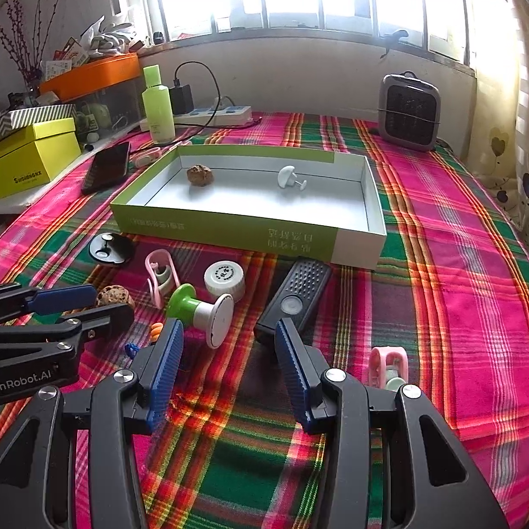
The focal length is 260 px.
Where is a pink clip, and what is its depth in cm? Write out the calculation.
Position in the image: (162, 282)
Edges: (147, 282), (177, 275)
Span in the image = √((177 − 147)² + (282 − 275)²) = 31 px
True span ≈ 2.3 cm
Distance from the camera = focal length × true span ÷ span in the image = 260 × 2.3 ÷ 31 = 19.3 cm
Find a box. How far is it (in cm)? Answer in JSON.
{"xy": [270, 225], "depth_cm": 19.1}
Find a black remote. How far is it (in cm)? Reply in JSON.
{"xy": [296, 299], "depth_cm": 15.3}
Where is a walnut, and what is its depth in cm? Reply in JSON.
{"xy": [201, 175], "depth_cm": 29.0}
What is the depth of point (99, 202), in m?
0.321
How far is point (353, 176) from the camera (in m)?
0.275
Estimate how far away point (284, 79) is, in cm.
54.4
